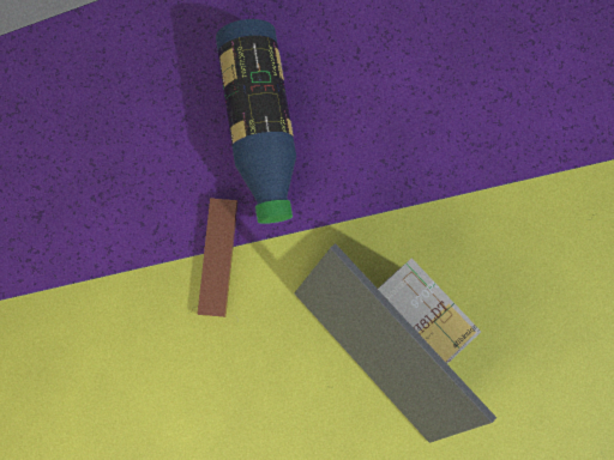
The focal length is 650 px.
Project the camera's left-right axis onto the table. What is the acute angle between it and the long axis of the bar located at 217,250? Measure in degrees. Around 85 deg.
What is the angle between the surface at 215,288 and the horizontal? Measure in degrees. Around 0 deg.
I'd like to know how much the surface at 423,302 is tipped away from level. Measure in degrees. Around 0 deg.
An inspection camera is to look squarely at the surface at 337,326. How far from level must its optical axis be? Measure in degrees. Around 25 deg.
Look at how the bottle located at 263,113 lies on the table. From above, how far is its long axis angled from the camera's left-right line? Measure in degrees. Around 81 deg.
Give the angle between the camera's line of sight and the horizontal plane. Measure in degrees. Around 81 deg.
